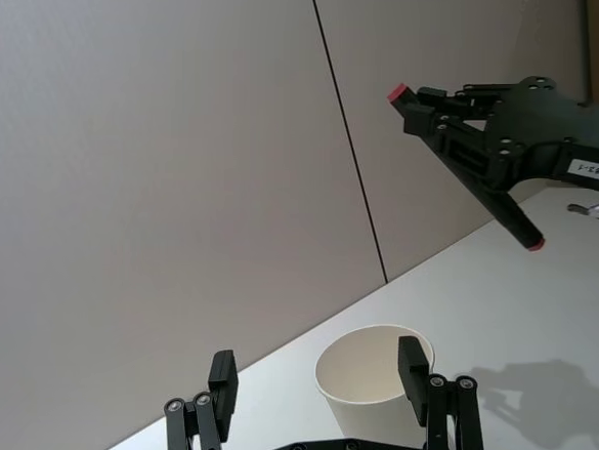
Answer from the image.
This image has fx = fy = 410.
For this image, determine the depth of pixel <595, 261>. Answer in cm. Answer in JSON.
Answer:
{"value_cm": 51.6}
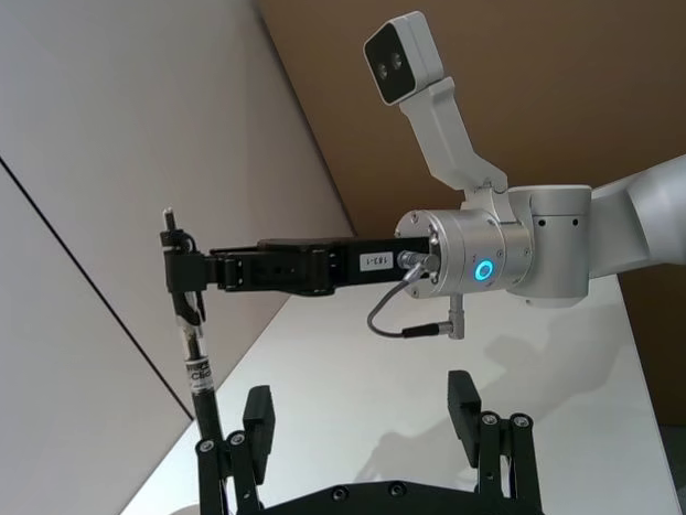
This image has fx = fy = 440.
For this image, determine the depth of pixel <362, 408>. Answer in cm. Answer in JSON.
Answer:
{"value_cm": 45.6}
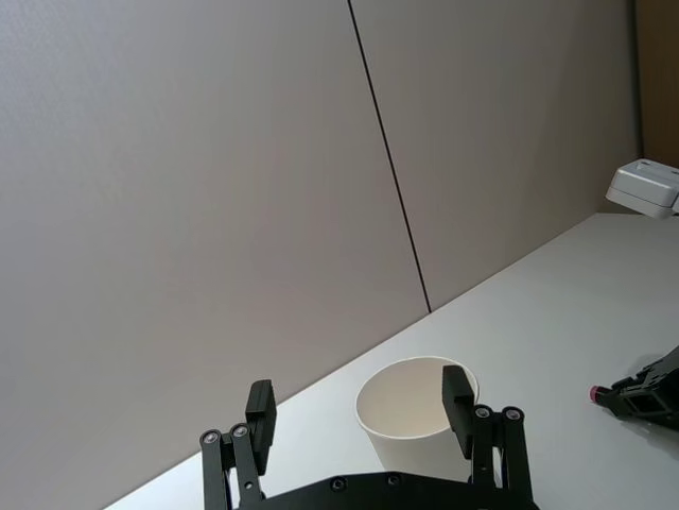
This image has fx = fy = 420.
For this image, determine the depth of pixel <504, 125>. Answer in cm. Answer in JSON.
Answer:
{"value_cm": 62.2}
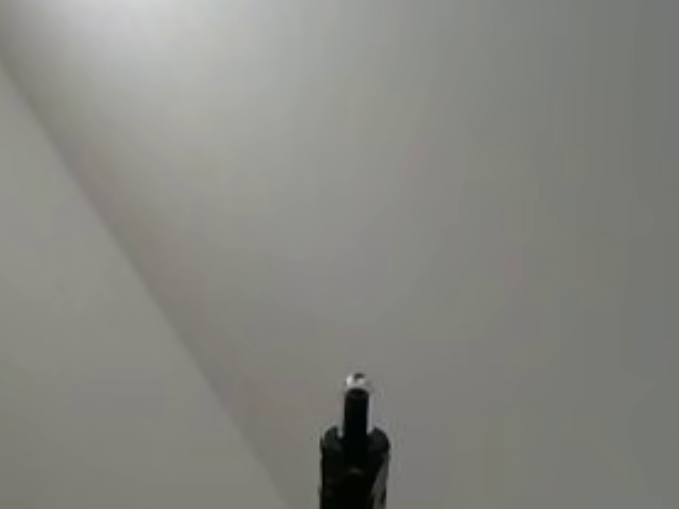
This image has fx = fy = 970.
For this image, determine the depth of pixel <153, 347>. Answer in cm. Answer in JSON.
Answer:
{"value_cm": 104.1}
